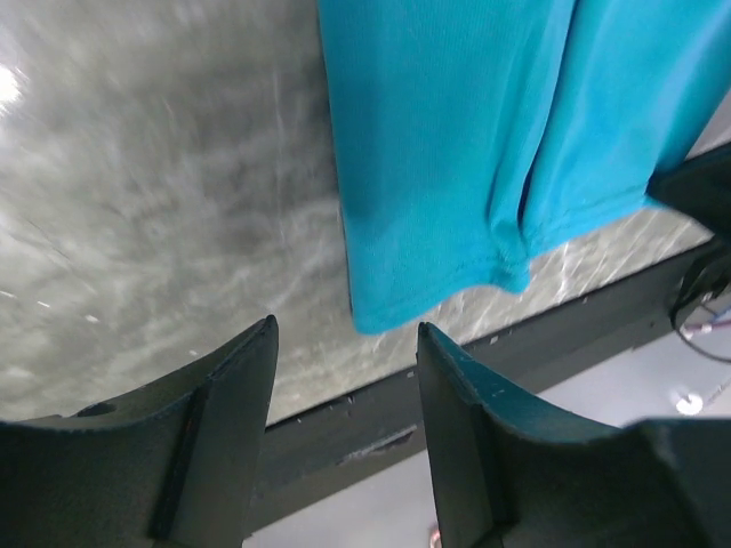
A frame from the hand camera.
[INFO] left or right from the gripper to the fabric at (x=448, y=90): right
[INFO] lens-to-fabric at (x=448, y=90) distance: 15.0 centimetres
